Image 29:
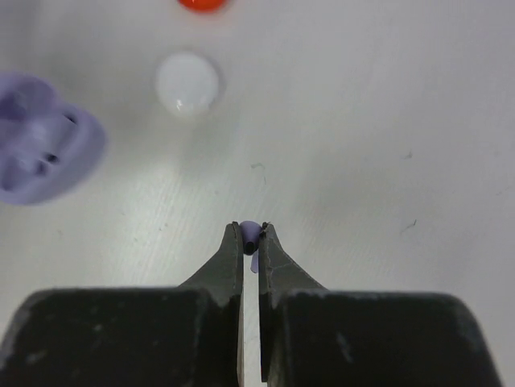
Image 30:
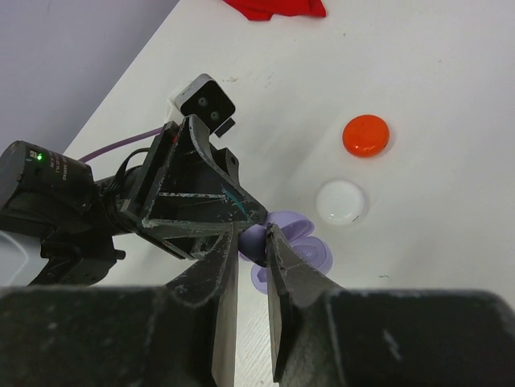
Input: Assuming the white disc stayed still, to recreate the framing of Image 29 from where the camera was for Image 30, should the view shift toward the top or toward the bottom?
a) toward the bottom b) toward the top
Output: a
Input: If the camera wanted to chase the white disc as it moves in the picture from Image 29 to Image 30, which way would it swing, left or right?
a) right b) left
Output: a
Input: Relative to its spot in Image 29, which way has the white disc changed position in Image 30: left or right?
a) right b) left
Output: a
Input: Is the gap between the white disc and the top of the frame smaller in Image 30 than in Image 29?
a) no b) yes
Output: a
